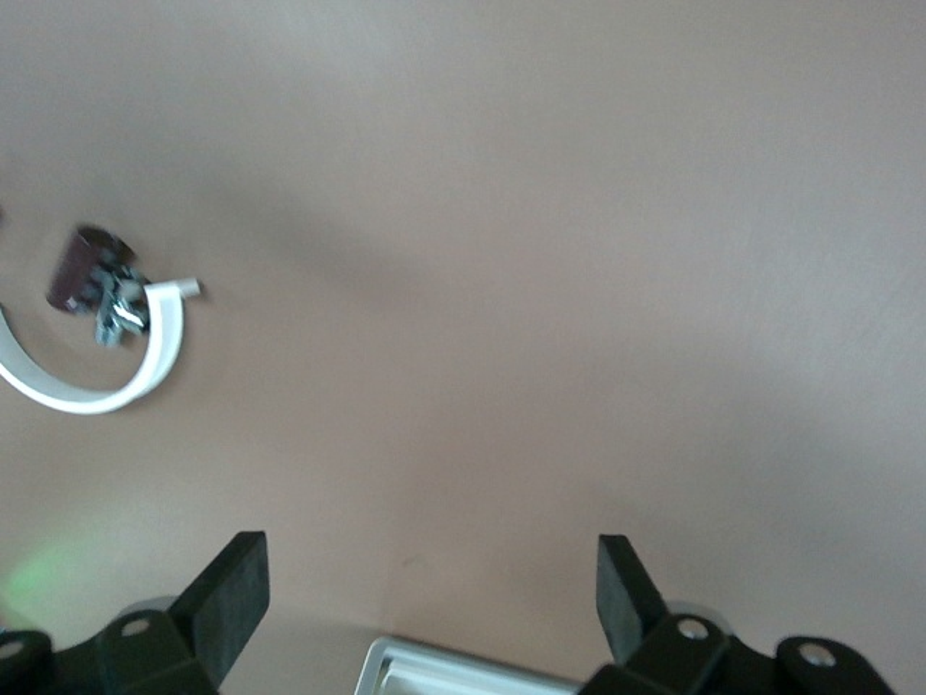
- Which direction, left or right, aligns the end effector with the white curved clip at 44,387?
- Left
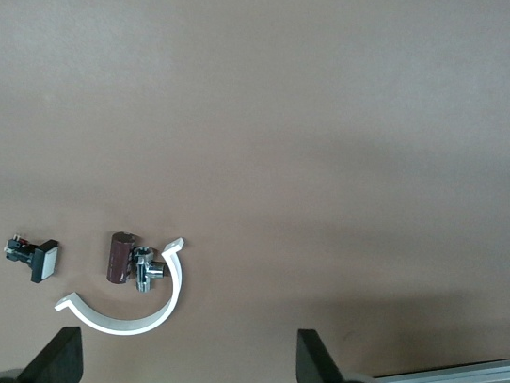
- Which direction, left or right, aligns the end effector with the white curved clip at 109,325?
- Left
